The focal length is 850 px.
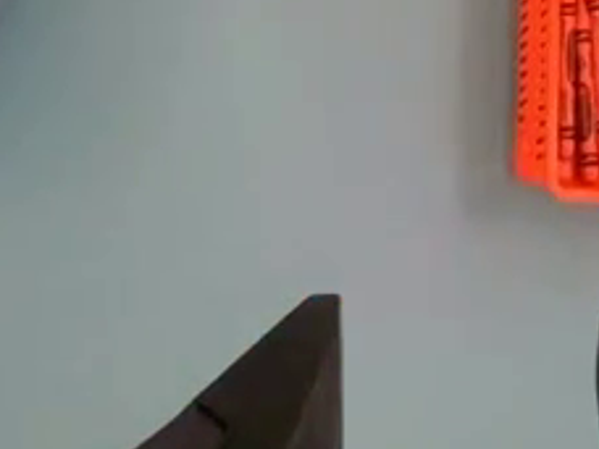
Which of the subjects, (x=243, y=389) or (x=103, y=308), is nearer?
(x=243, y=389)

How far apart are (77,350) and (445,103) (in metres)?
0.190

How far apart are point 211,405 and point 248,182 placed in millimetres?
288

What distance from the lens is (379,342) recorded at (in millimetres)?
372

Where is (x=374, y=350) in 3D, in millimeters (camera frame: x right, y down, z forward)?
(33, 55, 371)

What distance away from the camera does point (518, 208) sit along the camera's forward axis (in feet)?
1.284

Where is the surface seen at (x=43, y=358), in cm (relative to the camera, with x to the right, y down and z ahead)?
(-9.8, 5.2, 34.1)

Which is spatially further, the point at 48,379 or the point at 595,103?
the point at 595,103

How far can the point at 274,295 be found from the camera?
0.363m

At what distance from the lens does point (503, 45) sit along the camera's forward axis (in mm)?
394

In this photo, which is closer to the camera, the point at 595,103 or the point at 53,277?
the point at 53,277

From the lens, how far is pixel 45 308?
0.343 meters

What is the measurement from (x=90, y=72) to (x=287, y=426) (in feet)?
0.991

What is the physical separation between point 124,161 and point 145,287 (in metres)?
0.052

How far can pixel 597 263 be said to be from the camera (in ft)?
1.309

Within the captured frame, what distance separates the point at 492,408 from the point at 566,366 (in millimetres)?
42

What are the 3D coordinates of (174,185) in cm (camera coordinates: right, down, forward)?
(-5.0, -1.6, 35.7)

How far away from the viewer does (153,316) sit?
352 millimetres

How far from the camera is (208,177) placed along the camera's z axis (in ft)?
1.181

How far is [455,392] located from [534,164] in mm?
108

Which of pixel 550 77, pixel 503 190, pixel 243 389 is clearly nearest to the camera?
pixel 243 389

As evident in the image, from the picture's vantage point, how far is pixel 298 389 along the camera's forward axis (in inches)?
3.16

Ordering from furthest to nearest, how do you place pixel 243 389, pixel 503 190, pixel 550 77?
pixel 503 190 → pixel 550 77 → pixel 243 389
